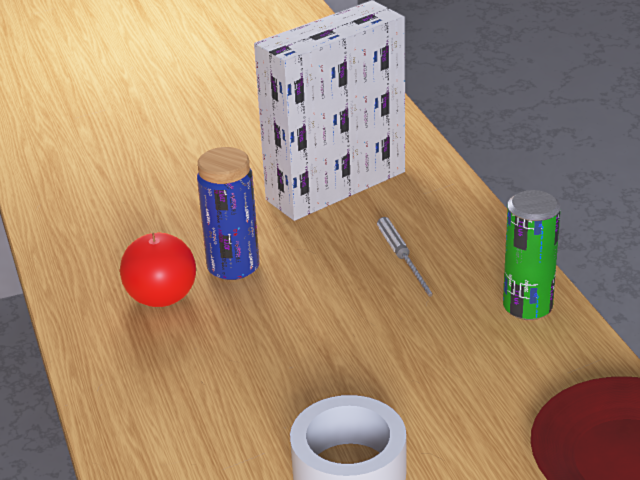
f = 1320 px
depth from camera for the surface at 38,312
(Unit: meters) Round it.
1.4
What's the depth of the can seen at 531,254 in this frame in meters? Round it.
1.3
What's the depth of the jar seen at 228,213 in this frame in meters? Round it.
1.4
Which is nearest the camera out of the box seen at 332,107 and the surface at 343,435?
surface at 343,435
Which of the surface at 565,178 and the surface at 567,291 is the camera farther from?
surface at 565,178
